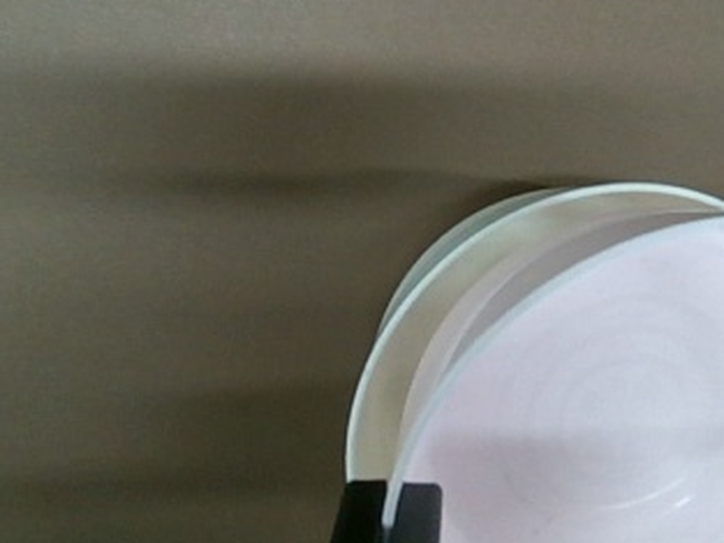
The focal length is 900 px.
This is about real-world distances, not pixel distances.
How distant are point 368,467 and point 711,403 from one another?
0.275 ft

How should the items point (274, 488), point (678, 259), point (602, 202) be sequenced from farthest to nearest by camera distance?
point (274, 488) > point (602, 202) > point (678, 259)

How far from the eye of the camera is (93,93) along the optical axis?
211 millimetres

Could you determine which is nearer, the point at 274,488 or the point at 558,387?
the point at 558,387

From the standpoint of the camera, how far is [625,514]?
0.22m

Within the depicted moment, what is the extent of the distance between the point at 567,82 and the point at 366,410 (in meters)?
0.10

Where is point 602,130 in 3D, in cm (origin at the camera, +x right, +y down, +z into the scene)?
(6.3, -3.7, 22.7)

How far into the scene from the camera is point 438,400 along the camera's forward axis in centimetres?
14.8

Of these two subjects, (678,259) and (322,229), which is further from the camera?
(322,229)

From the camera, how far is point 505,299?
0.16 metres

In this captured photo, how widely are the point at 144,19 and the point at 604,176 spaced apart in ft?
0.40

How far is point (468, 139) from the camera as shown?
0.736 ft

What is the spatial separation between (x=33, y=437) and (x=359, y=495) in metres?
0.11

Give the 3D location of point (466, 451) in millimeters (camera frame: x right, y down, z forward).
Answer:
(25, 42, 214)

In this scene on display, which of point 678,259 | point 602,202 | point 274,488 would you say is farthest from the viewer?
point 274,488

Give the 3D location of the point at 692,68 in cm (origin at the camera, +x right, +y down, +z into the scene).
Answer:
(8.7, -5.3, 22.4)

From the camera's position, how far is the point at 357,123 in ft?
0.72

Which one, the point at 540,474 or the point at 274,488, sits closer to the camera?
the point at 540,474

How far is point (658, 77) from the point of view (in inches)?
8.83

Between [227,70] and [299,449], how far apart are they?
10.1cm

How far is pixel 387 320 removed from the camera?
218mm

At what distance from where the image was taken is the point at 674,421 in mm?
215

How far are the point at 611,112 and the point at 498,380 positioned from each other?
0.08m
